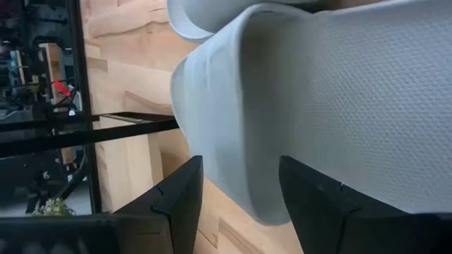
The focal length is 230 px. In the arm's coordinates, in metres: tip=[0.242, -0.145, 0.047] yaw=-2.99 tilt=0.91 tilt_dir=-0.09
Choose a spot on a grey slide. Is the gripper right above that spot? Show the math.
Grey slide: at (319, 87)
Spot straight below the gripper: (246, 164)
Error right in the picture ≈ 0.020 m
Error up in the picture ≈ 0.035 m
Picture right, in the arm's axes = (cos(yaw), sin(yaw)) = (cos(-2.99), sin(-2.99)) = (-0.989, -0.151)
Picture up, in the arm's axes = (-sin(yaw), cos(yaw)) = (0.151, -0.989)
Move = error right × picture right + error up × picture up = 0.020 × (-0.989, -0.151) + 0.035 × (0.151, -0.989) = (-0.014, -0.038) m
New position = tip + move = (0.242, -0.145) + (-0.014, -0.038) = (0.228, -0.183) m
Length of the move = √((-0.014)² + (-0.038)²) = 0.040 m
Lined up (within 0.02 m)? 0.040 ≥ 0.02, so no
